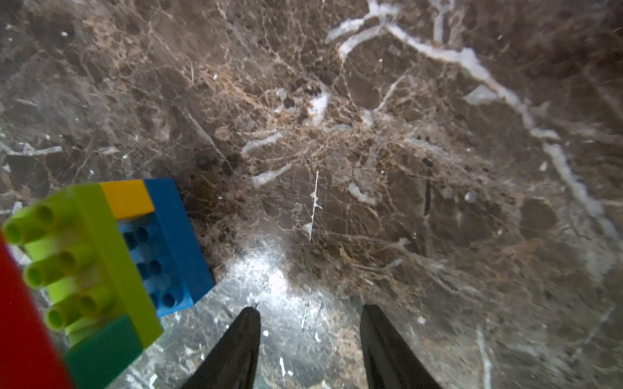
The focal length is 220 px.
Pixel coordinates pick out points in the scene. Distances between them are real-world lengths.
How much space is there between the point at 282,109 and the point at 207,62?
4.7 cm

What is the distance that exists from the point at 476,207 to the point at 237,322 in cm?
11.7

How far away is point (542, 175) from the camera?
10.0 cm

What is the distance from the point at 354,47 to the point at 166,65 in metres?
0.102

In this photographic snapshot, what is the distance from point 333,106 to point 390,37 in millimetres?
39

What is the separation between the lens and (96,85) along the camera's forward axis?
0.127 m

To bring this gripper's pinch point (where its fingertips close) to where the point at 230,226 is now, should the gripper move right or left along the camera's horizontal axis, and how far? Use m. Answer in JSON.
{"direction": "left", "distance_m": 0.046}

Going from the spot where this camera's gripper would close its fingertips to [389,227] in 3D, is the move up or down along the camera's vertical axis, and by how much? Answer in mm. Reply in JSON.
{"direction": "up", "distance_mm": 35}

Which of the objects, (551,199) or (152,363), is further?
(152,363)

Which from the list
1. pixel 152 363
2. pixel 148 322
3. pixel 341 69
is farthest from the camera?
pixel 152 363

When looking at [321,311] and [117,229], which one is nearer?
[117,229]

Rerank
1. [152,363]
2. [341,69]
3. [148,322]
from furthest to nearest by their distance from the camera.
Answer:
1. [152,363]
2. [341,69]
3. [148,322]

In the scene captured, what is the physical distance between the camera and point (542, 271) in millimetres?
104

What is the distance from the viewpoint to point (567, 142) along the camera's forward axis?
0.321 ft

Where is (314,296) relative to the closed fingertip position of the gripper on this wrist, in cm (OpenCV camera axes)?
(0.2, 0.2, 2.6)

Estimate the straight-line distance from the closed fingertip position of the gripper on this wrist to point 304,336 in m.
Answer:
0.039

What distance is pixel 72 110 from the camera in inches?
5.16

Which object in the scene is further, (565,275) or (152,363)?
(152,363)

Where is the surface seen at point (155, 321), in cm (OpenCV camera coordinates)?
(-6.4, 5.0, 9.0)

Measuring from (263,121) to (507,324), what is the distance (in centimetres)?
15.7

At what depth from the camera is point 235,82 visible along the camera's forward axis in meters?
0.116

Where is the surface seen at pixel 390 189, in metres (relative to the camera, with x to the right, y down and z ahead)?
(0.040, -0.002, 0.110)

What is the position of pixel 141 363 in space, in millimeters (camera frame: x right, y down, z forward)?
(-110, 104, 142)

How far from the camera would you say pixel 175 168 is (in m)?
0.125

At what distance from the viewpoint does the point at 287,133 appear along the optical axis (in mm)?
114

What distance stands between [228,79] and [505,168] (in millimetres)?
143

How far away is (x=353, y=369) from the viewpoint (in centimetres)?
12.2
